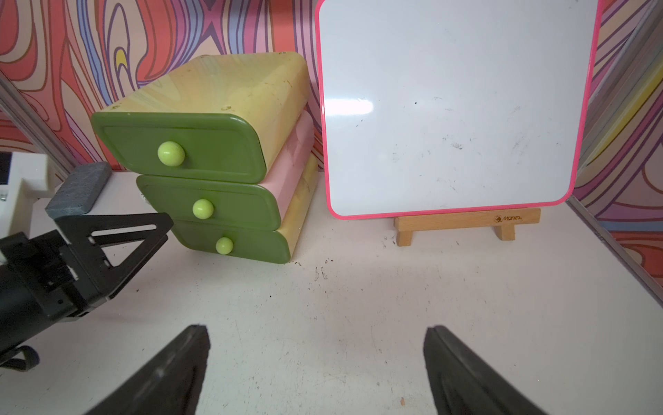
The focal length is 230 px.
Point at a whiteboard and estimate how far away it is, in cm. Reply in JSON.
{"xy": [454, 84], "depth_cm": 30.7}
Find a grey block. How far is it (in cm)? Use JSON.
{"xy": [72, 202], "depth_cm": 48.6}
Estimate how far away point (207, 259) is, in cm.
38.6
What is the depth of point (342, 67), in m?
0.31
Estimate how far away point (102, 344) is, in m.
0.31
